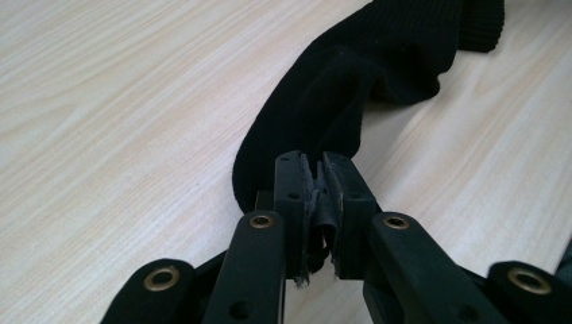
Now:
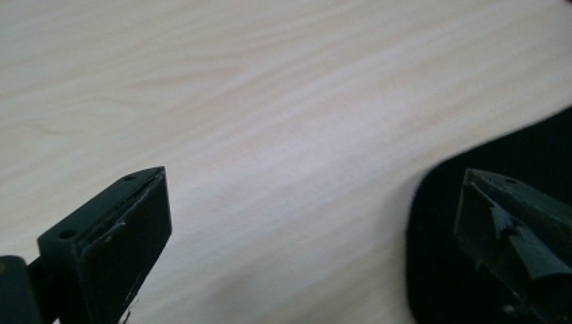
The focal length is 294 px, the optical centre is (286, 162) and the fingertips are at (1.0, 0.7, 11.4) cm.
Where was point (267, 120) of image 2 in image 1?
[110, 151]
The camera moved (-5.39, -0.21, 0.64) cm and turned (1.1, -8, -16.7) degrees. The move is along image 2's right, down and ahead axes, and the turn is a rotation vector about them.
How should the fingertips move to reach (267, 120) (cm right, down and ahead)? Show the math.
Same point in image 1: (110, 151)
Lens distortion: small
With the camera's turn undone = (110, 151) rotated by (-1.1, 8, 16.7) degrees = (170, 116)
Shift in x = 170 - 267 = -97 px
Pixels from centre = 170 - 286 = -116 px
Depth = (focal length * move right - pixels from centre * move ahead) / shift = (294 * (-5.39) - (-116) * 0.64) / (-97) = (-1584.66 - (-74.24)) / (-97) = -1510.42 / (-97) = 15.6 cm
Right of the camera = (x - centre x) * depth / focal length = (267 - 286) * 15.6 / 294 = -1.0 cm
Down from the camera = (y - centre y) * depth / focal length = (120 - 162) * 15.6 / 294 = -2.2 cm
Offset = (right, down, depth) - fingertips = (-1.0, -2.2, 15.6) - (1.0, 0.7, 11.4) = (-2.0, -2.9, 4.2) cm
Would the fingertips close on that exact spot? no
